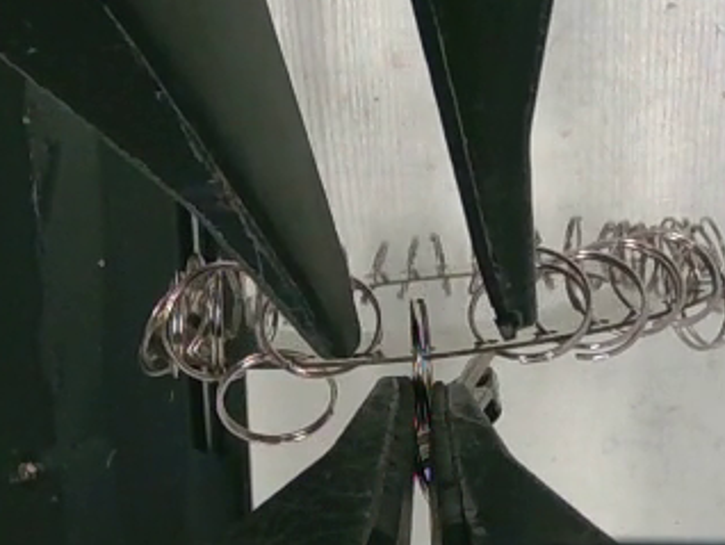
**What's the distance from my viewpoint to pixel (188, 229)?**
387 mm or so.

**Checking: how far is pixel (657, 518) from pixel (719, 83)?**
About 178 mm, straight-line.

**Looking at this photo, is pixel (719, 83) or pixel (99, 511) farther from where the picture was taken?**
Probably pixel (99, 511).

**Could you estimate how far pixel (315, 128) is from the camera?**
I'd say 368 mm.

